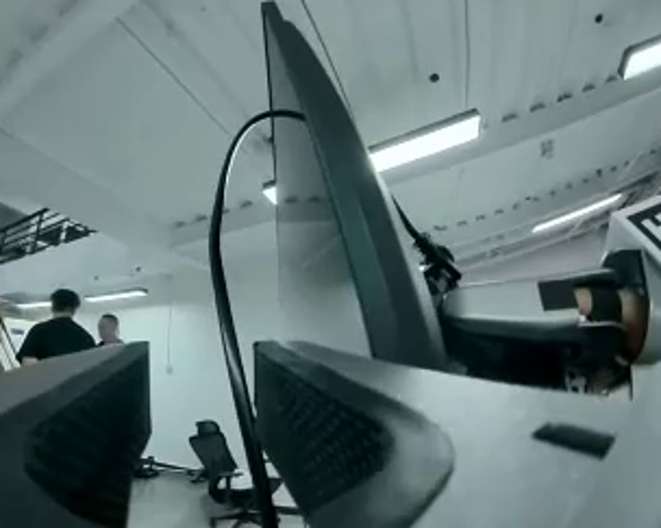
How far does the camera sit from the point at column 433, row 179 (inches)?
Looks like 118.2 inches.

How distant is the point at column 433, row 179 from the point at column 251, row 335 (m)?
Estimated: 2.475 metres.

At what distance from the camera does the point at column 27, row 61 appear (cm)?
79.2 centimetres, roughly.

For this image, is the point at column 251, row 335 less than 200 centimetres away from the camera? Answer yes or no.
no

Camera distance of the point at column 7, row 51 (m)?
Somewhere near 0.803 metres.

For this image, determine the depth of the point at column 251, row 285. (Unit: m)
Somewhere near 3.889 metres.

